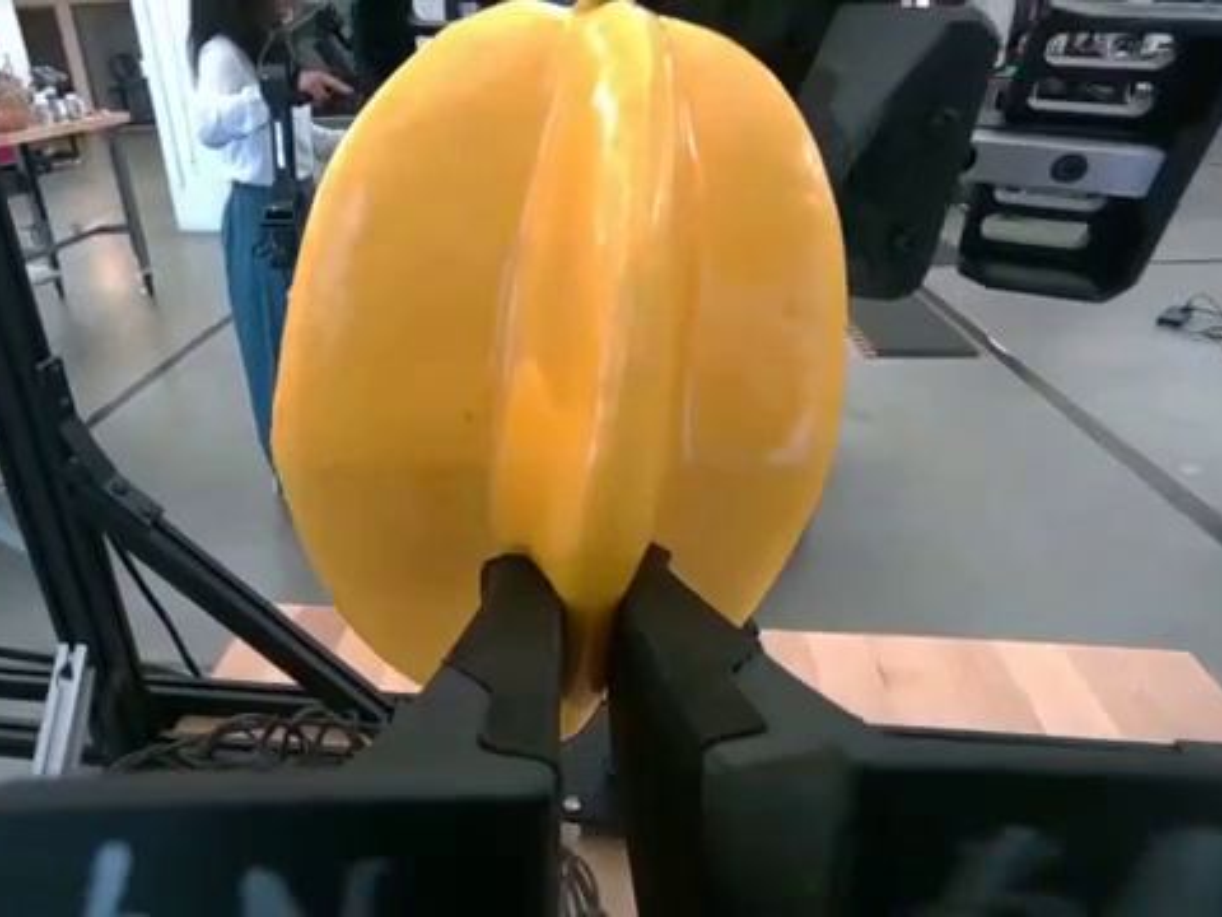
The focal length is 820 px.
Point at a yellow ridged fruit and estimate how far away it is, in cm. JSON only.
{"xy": [561, 383], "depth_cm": 9.5}
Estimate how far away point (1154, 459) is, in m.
2.617
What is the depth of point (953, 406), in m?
3.069
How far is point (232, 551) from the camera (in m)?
2.144
